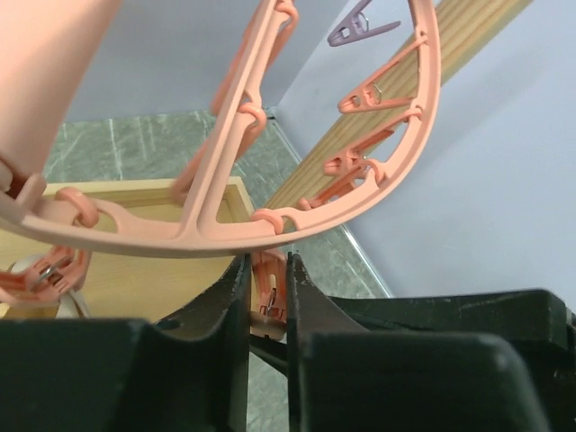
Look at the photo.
Q: Which is nearer in depth, the spot at pixel (523, 264) or the pink clip at (268, 290)?
A: the pink clip at (268, 290)
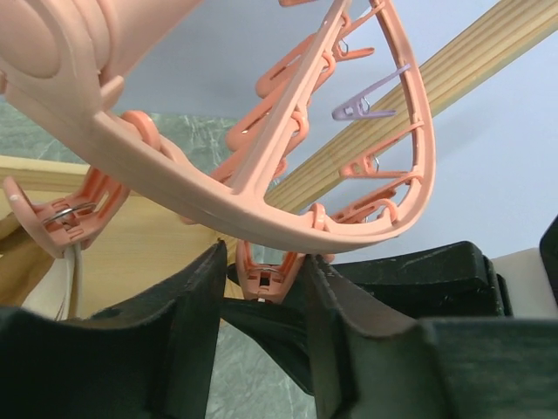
Q: Which is nearer in depth, the spot at pixel (413, 36) or the dangling clip at (264, 275)?
A: the dangling clip at (264, 275)
